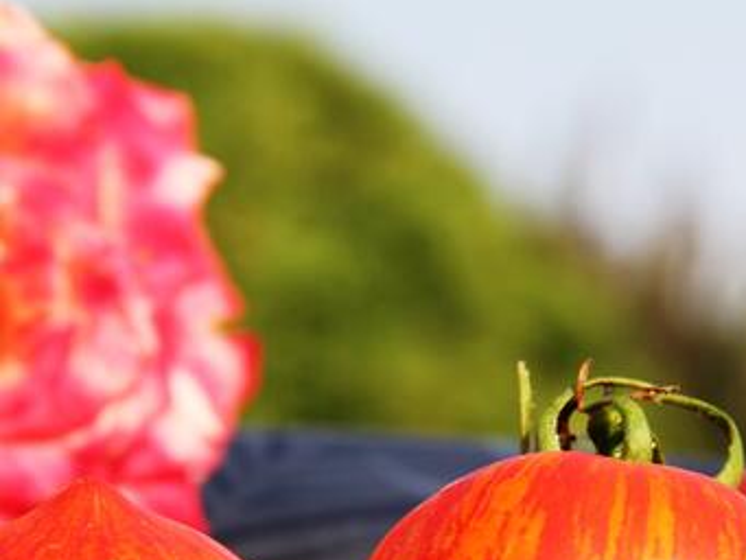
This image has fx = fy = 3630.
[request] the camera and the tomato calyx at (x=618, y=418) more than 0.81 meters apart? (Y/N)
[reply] N.
